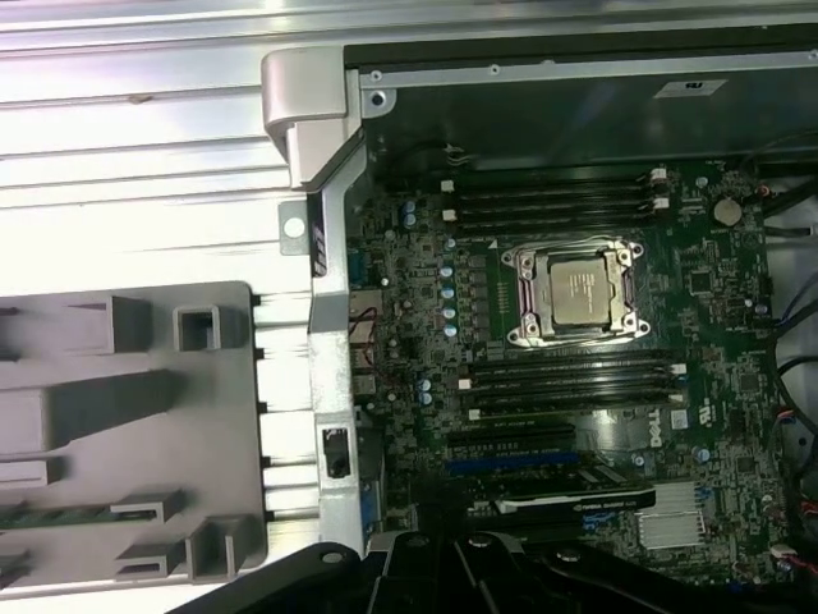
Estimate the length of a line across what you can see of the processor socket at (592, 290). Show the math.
Actual size ≈ 8.1 cm
Opposite edges: (520, 296), (633, 287)
Size in pixels = √((633 - 520)² + (296 - 287)²) = 113 px
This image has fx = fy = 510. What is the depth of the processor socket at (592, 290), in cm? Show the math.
Distance from the camera = focal length · actual size / size in pixels = 510 · 8.1 / 113 = 36.6 cm
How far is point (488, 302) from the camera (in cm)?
35.9
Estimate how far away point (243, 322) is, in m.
0.369
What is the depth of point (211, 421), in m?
0.365
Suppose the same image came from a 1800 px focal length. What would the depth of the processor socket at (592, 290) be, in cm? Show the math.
Distance from the camera = focal length · actual size / size in pixels = 1800 · 8.1 / 113 = 129.0 cm
